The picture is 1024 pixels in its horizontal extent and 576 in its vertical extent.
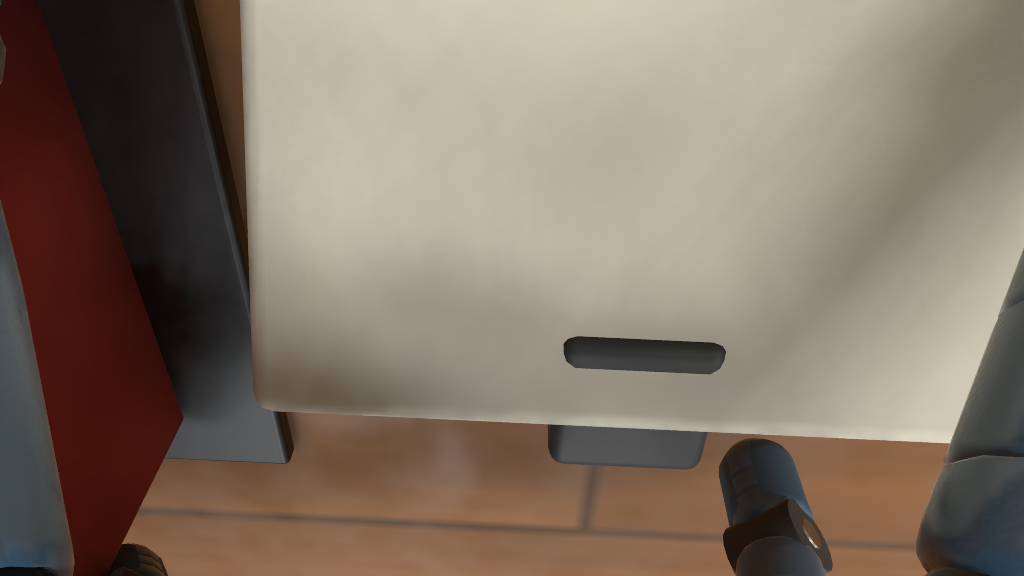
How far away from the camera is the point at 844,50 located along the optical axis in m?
0.111

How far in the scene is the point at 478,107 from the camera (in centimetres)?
11.3

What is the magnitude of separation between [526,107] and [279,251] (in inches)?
1.76

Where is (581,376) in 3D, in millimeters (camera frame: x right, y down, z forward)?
(11, 14, 123)

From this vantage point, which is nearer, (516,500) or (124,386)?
(124,386)

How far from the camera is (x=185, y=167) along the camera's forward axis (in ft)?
0.587

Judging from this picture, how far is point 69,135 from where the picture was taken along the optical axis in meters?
0.168

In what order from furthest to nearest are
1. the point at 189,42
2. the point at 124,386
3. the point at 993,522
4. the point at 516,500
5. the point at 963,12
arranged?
the point at 516,500
the point at 124,386
the point at 189,42
the point at 963,12
the point at 993,522

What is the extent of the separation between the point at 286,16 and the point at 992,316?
0.119 metres

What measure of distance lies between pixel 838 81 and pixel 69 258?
0.531 ft

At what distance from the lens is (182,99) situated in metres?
0.168

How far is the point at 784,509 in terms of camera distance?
19.1 cm

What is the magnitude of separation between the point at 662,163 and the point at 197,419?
0.592 feet

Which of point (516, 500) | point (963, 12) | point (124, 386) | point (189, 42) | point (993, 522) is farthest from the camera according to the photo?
point (516, 500)

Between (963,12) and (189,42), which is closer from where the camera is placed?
(963,12)

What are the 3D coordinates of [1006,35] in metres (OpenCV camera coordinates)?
(0.072, -0.037, 0.110)

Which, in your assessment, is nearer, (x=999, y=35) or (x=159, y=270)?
(x=999, y=35)

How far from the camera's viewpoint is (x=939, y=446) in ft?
0.799

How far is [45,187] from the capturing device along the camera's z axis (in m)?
0.161

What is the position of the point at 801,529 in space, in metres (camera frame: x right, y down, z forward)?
(0.073, 0.061, 0.189)

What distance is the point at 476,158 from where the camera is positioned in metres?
0.115

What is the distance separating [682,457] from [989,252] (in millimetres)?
59

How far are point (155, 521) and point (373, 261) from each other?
0.220m
